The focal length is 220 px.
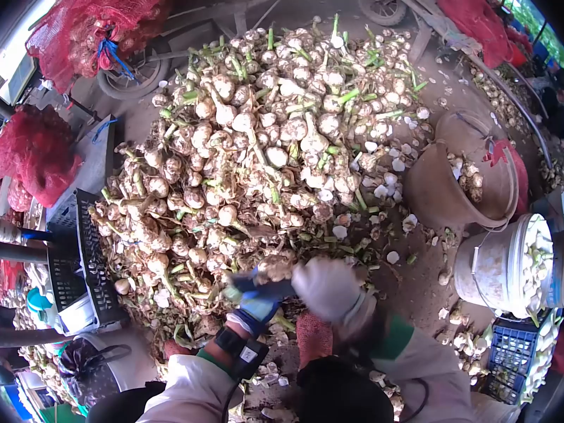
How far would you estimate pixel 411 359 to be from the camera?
0.222m

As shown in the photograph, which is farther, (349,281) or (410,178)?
(410,178)

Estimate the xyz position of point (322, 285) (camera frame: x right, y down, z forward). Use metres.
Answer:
(0.059, 0.108, 0.300)

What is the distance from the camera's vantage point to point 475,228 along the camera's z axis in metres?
0.523

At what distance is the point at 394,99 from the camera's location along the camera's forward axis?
62.4 centimetres

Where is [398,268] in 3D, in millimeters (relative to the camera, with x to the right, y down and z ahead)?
(338, 163, 550)

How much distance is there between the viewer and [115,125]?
2.341 feet

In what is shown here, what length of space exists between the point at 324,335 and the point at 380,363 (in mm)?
250

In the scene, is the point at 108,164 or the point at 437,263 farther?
the point at 108,164

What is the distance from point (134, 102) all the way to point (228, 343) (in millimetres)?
1070

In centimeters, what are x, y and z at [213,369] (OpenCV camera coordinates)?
(-10.5, 24.1, 25.4)

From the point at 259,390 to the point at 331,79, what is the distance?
36.22 inches

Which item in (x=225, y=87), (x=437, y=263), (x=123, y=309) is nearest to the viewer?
(x=225, y=87)

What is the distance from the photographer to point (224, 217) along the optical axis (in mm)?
524

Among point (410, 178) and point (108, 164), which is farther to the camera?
point (108, 164)

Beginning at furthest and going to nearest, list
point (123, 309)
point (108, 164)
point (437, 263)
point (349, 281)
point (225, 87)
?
point (108, 164), point (437, 263), point (123, 309), point (225, 87), point (349, 281)

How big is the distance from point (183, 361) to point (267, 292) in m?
0.184

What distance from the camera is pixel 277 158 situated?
48.4 cm

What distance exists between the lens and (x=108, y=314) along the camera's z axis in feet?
1.325

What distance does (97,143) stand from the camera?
0.620 m

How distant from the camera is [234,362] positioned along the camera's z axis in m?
0.277

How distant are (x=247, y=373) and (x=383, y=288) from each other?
44.5cm

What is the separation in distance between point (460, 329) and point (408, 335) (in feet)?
1.706
